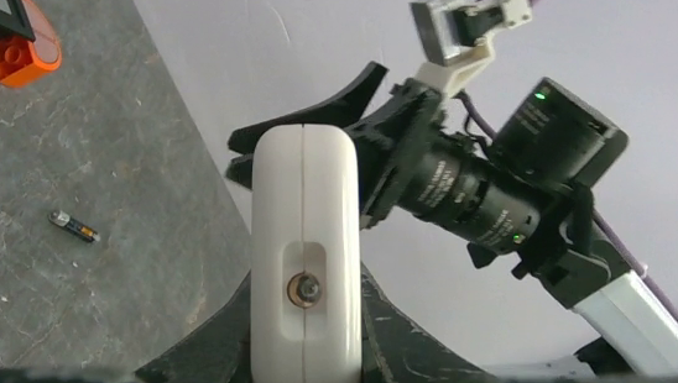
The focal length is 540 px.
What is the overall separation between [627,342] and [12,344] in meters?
0.467

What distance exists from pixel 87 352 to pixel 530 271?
12.06 inches

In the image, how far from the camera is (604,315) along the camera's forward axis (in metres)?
0.444

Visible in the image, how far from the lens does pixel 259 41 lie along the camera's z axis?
74.1 cm

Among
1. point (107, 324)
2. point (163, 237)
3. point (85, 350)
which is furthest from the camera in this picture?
point (163, 237)

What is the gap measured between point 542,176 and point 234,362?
0.310 meters

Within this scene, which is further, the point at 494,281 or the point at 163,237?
the point at 494,281

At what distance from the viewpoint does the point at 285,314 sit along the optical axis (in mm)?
78

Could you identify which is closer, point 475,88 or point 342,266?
point 342,266

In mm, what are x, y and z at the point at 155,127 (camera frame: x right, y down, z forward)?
(-207, -71, 594)

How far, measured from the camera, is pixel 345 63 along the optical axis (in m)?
0.747

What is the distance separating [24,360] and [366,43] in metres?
0.584

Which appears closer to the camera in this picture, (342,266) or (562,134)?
(342,266)

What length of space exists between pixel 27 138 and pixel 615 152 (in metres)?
0.400

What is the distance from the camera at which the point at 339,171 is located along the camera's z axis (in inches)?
3.35

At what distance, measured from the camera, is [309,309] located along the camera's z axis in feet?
0.256

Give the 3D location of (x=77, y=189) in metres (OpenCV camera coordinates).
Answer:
(-0.200, -0.001, 0.400)

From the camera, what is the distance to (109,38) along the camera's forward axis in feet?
1.875

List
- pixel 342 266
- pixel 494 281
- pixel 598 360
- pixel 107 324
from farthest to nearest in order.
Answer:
pixel 494 281 > pixel 598 360 > pixel 107 324 > pixel 342 266

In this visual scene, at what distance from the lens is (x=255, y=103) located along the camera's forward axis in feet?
2.477

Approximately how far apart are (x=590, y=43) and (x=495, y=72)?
12.9 cm

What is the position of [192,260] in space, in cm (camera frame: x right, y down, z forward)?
(-15.0, 7.0, 54.0)

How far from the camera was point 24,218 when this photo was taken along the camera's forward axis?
33.0cm
